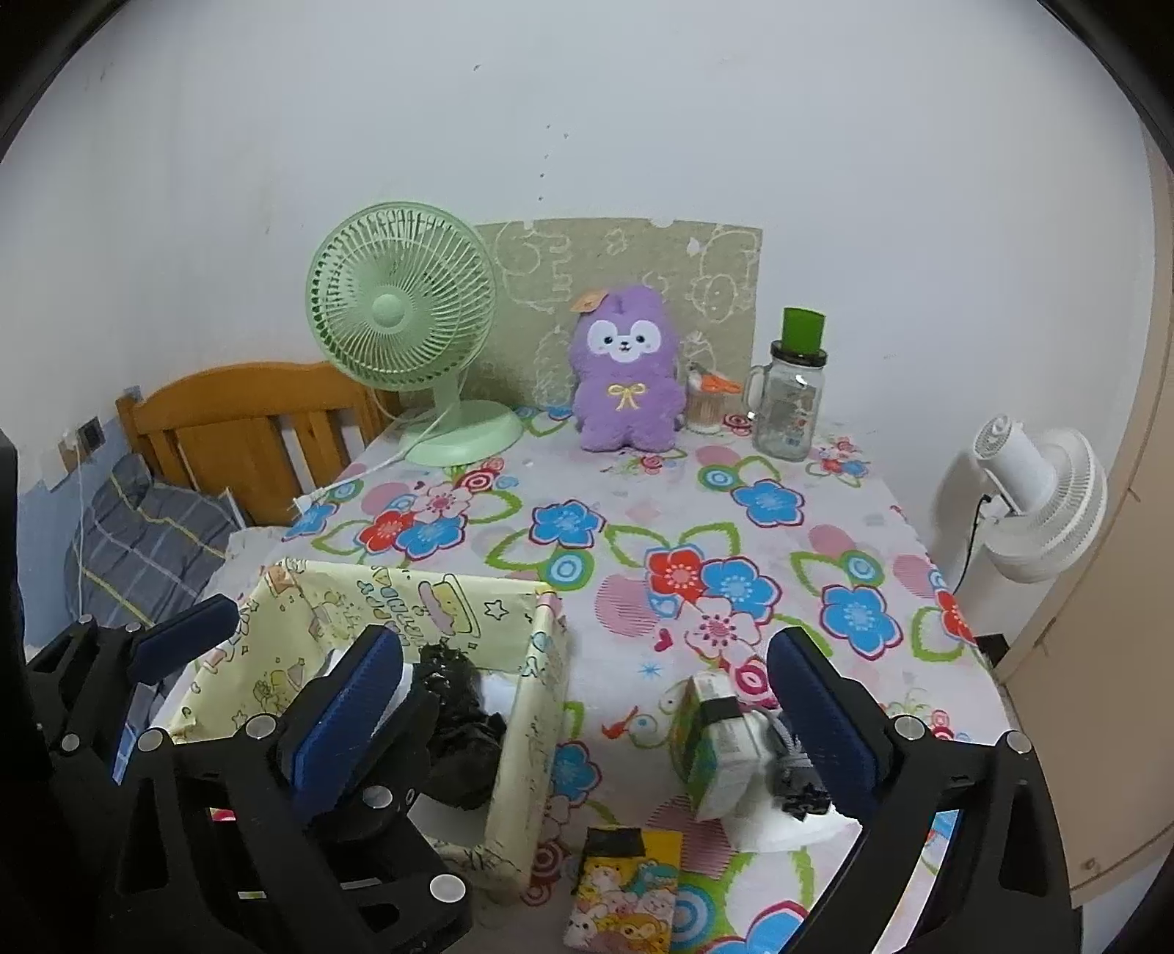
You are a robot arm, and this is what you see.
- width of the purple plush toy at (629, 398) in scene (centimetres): 12.3
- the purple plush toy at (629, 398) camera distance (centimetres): 53.0
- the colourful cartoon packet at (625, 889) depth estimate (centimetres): 16.2
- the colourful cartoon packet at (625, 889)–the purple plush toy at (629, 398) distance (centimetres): 48.6
